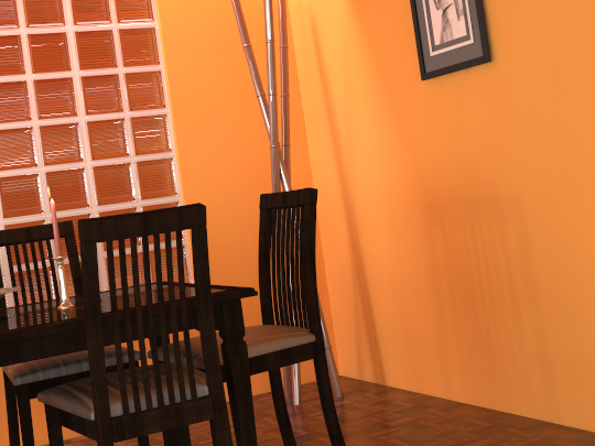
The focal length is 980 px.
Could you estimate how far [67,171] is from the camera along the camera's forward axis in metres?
3.68

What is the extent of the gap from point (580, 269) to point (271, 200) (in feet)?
2.98

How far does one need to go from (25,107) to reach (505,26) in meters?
1.79

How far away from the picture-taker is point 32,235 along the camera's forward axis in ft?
10.2

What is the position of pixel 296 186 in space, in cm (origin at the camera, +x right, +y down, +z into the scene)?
(0, -15, 410)

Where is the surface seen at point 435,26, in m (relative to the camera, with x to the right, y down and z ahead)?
(0.45, -0.65, 3.20)

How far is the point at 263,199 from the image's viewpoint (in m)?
2.99

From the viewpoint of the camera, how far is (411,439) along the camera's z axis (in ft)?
9.93

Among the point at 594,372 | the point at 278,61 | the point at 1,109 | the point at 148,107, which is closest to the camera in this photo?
the point at 594,372

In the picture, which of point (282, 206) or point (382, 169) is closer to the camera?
point (282, 206)

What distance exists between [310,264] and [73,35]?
5.09ft

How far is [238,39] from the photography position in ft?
13.1

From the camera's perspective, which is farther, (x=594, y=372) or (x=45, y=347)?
(x=594, y=372)

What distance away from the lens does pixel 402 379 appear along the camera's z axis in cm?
373

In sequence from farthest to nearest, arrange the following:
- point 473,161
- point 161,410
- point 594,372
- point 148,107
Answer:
point 148,107
point 473,161
point 594,372
point 161,410

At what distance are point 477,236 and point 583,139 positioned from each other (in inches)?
23.2

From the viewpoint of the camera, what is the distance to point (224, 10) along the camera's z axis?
398 centimetres

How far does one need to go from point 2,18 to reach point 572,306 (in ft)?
7.42

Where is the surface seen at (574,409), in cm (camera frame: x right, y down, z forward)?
(80, 54, 292)

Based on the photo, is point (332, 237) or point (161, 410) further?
point (332, 237)

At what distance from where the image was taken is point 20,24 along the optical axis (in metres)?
3.60

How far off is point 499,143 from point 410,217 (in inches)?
23.1

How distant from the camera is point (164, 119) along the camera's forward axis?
386 centimetres
